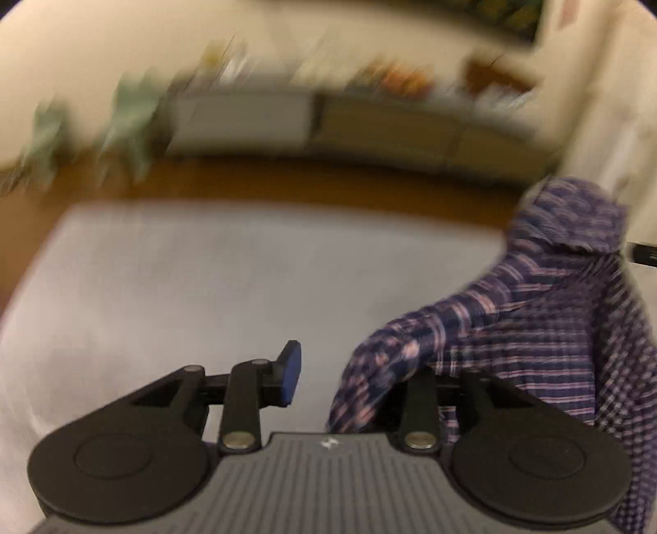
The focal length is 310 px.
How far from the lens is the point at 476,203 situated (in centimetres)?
122.4

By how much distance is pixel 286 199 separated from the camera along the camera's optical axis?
1094 mm

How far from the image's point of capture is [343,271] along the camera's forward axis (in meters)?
0.290

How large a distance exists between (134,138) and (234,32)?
26.83 inches

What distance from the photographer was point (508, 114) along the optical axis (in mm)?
1020

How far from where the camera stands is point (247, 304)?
9.98 inches

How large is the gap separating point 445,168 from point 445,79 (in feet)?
1.575

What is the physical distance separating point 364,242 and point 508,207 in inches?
50.28

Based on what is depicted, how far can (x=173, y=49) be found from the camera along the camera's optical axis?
1.023 m

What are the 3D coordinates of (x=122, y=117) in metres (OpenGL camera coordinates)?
(-0.962, 0.756, -1.009)

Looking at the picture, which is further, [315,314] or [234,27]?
[234,27]

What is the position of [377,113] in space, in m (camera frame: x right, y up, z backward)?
(0.185, 0.667, -1.070)

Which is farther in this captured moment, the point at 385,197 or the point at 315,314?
the point at 385,197

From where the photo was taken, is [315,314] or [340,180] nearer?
[315,314]

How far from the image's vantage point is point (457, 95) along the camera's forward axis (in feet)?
3.284

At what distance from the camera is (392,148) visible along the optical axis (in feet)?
3.910

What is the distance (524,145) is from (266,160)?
119.4cm

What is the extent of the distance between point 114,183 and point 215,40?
82.8cm

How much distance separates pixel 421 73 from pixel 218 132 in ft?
2.963

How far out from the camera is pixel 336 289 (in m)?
0.276

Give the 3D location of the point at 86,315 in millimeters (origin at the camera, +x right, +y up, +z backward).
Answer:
(-233, -32, -220)
